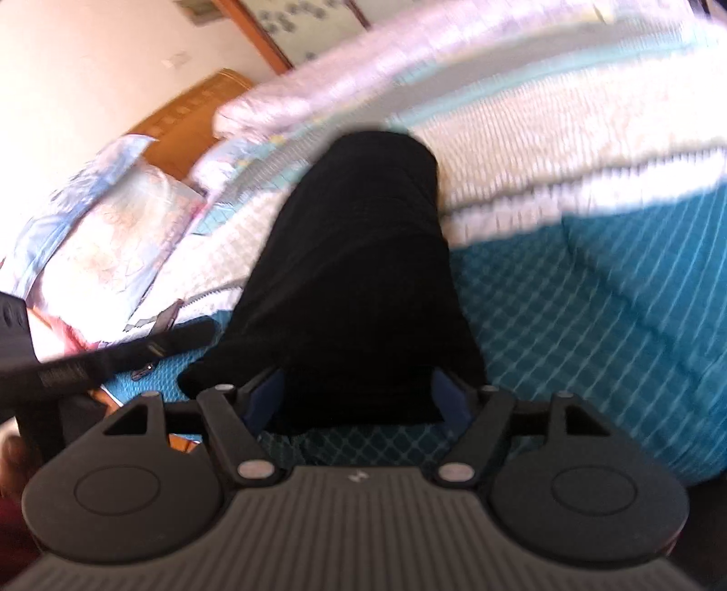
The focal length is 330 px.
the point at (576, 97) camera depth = 33 cm.
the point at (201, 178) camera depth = 111 cm.
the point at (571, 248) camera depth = 20 cm.
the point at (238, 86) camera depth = 168 cm.
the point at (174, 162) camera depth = 128 cm.
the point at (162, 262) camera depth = 86 cm.
